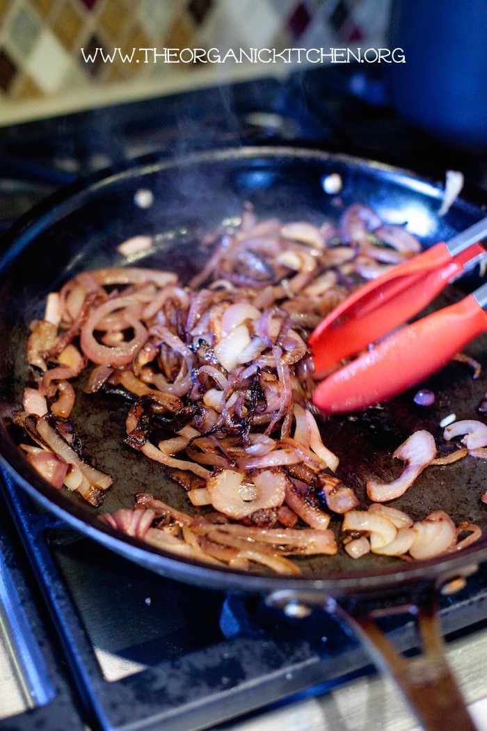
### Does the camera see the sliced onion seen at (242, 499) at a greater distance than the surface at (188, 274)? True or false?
False

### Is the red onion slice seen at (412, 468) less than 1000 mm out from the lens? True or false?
True

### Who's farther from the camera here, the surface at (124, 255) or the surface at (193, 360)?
surface at (124, 255)

